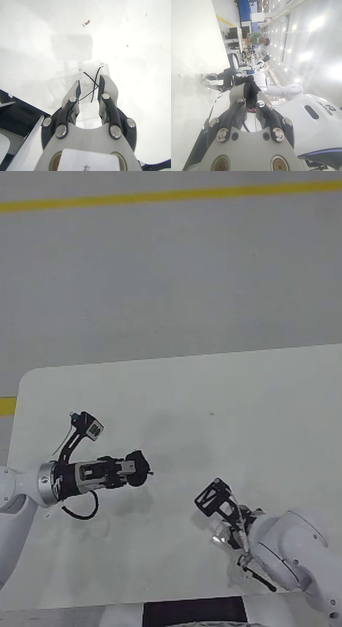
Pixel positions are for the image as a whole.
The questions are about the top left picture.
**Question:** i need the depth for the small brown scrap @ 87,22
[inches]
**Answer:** 4.1 inches.

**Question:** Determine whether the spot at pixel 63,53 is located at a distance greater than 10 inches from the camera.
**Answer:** No.

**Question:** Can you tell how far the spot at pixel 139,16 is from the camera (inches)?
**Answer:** 3.8 inches.

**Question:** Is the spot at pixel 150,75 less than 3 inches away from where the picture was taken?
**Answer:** No.

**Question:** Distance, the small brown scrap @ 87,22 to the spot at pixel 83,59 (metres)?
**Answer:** 0.056 metres.

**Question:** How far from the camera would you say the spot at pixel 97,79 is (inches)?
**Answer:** 5.6 inches.

